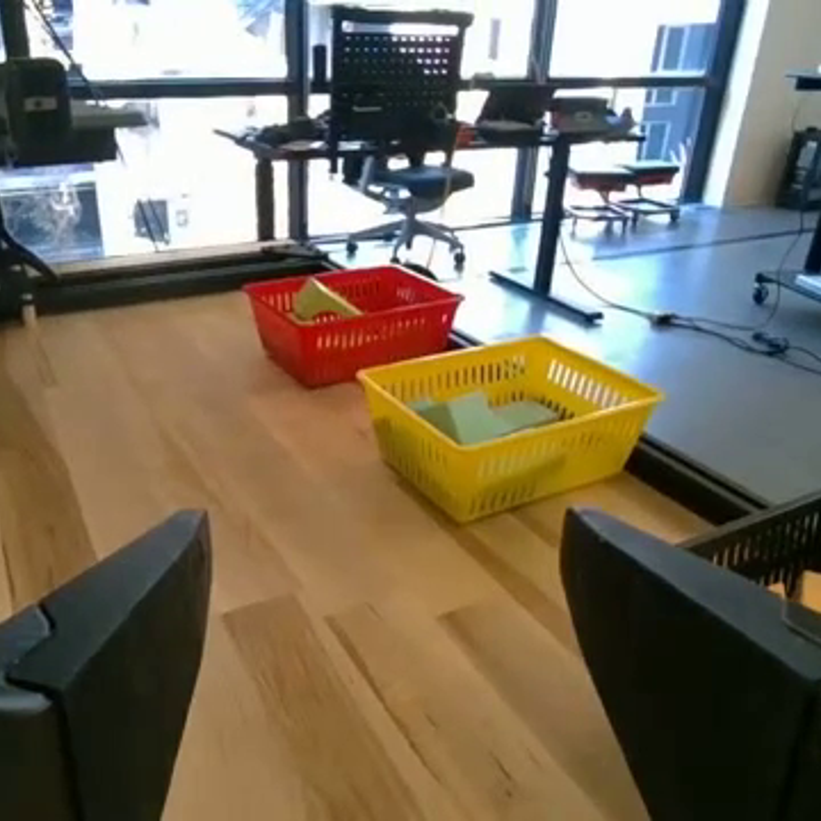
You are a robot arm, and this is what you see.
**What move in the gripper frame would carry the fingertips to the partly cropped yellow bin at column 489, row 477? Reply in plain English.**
The TCP reaches the partly cropped yellow bin at column 489, row 477 after a tool-frame translation of 7.8 centimetres to the right, 11.8 centimetres down and 26.7 centimetres forward.

